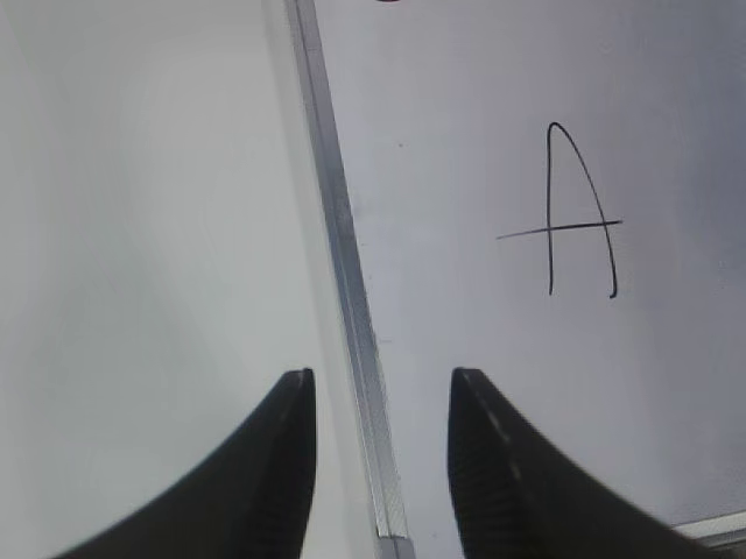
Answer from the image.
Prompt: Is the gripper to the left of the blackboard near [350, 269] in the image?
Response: nope

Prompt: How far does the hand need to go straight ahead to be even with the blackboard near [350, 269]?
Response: 0.254 m from the fingertips.

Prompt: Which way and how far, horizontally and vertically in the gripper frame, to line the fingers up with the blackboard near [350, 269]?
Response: It's 0.019 m to the left and 0.070 m down in the gripper's frame.

